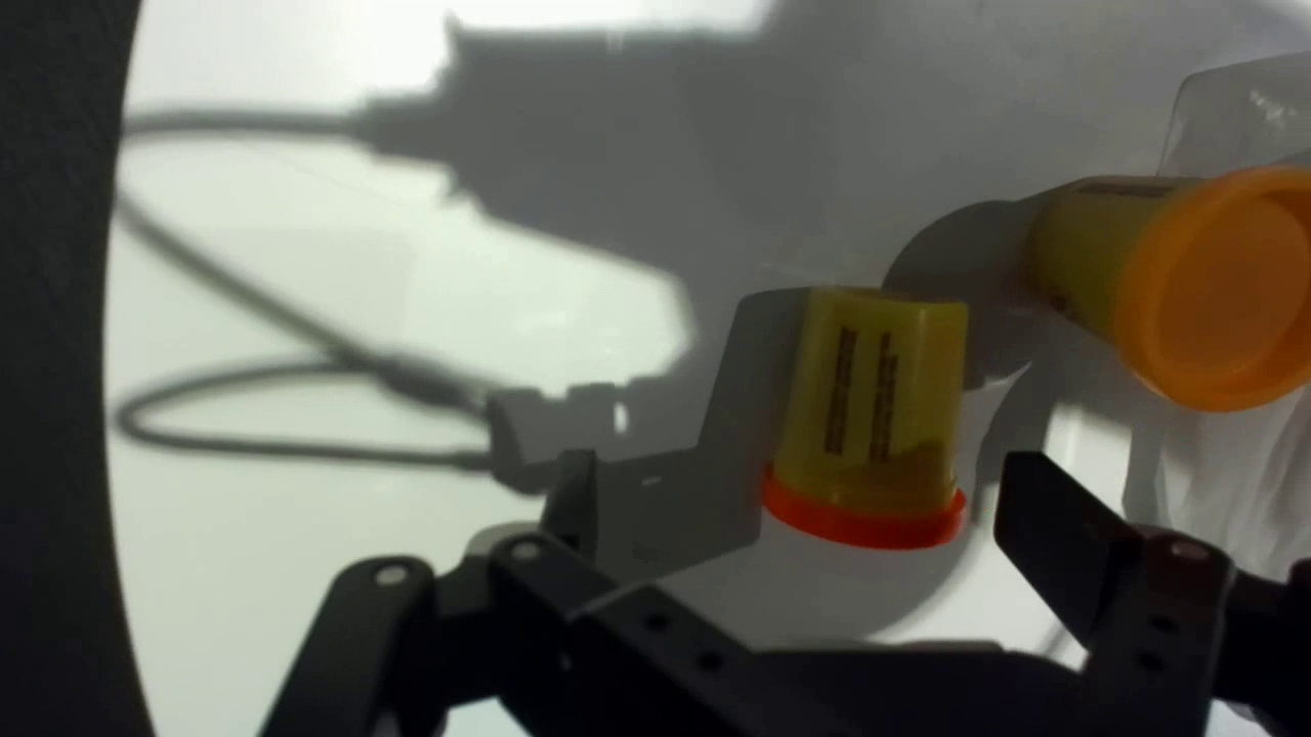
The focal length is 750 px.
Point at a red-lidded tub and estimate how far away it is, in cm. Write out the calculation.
Location: (870, 398)
Opposite edges: (856, 544), (894, 296)
Size in pixels = √((894 − 856)² + (544 − 296)²) = 251 px
Physical size ≈ 5.8 cm
Distance from the camera = focal length × physical size / size in pixels = 750 × 5.8 / 251 = 17.3 cm
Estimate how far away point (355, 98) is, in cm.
17.8
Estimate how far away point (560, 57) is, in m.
0.178
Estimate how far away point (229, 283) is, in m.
0.190
